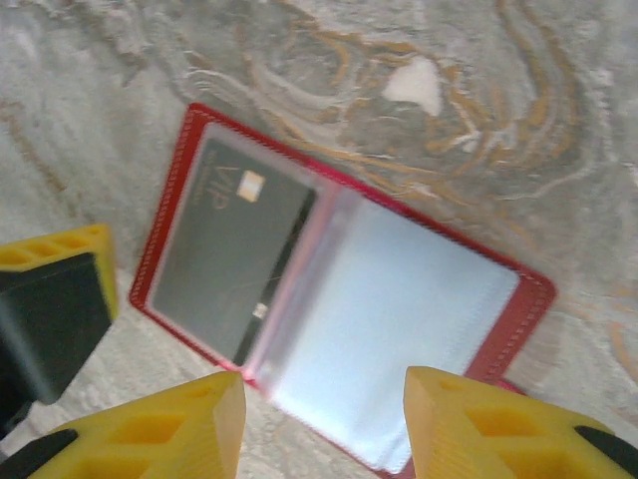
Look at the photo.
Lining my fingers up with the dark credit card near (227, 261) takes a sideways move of 43 millimetres to the left.
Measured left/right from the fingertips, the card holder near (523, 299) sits 71 millimetres to the right.
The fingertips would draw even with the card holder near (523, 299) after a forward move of 45 millimetres.
